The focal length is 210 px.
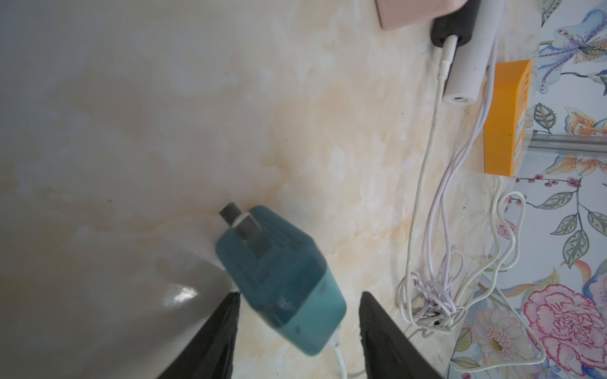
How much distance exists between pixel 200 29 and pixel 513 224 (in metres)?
0.839

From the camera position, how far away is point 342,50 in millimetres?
108

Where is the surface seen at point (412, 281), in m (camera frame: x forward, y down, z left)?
(0.242, 0.104, -0.127)

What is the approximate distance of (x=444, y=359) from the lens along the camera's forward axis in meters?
0.464

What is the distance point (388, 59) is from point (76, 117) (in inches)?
5.84

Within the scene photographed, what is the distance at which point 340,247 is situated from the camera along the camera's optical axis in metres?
0.145

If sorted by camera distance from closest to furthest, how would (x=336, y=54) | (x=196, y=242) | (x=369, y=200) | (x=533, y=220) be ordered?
1. (x=196, y=242)
2. (x=336, y=54)
3. (x=369, y=200)
4. (x=533, y=220)

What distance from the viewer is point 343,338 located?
174 millimetres

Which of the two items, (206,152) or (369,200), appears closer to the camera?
(206,152)

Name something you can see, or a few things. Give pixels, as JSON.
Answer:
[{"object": "teal charger plug", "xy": [279, 279]}]

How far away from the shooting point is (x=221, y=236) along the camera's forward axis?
89 millimetres

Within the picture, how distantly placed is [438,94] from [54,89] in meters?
0.216

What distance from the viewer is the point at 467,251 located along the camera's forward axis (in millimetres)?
383

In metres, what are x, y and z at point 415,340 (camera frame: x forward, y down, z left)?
(0.302, 0.207, -0.163)

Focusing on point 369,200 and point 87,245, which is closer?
point 87,245

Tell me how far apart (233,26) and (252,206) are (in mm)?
66

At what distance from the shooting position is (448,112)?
0.674ft

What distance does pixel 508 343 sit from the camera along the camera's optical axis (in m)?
0.519
